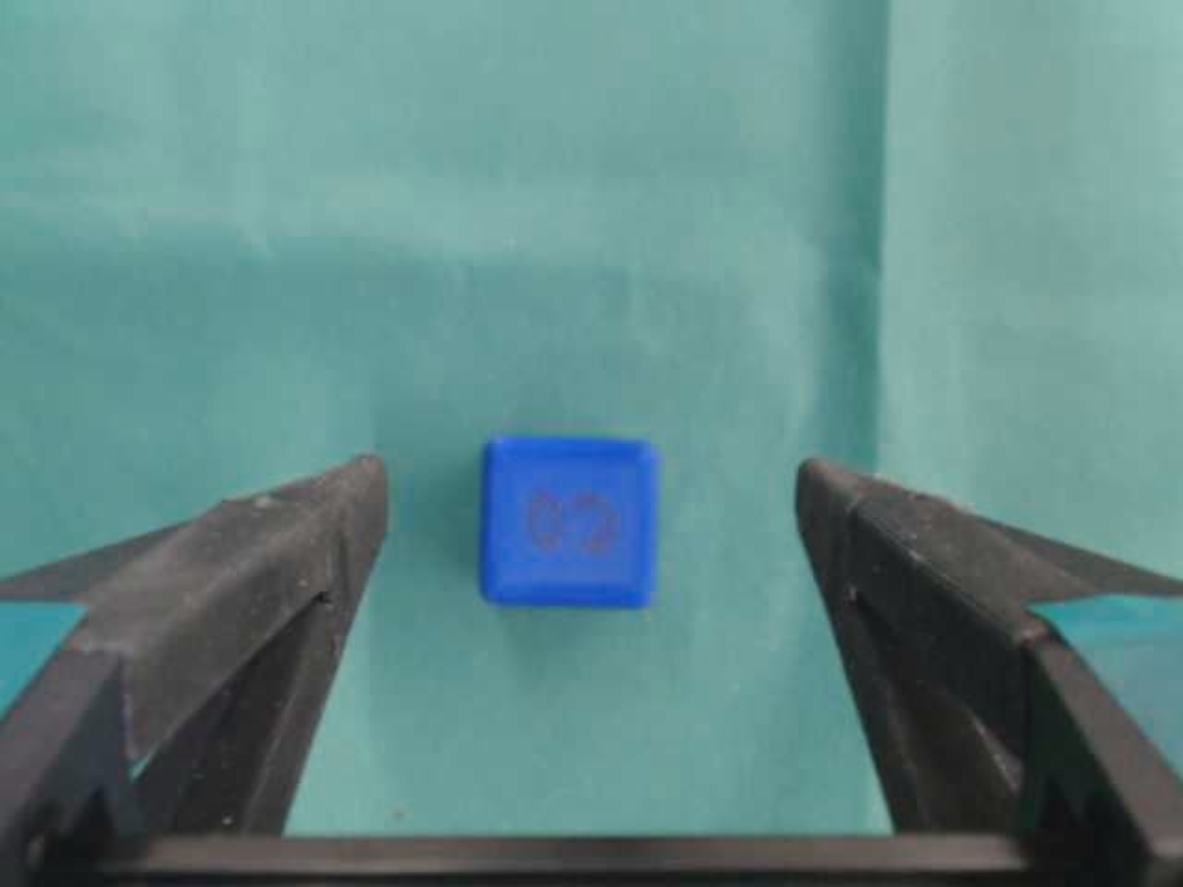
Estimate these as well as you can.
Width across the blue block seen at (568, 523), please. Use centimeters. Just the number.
3.9
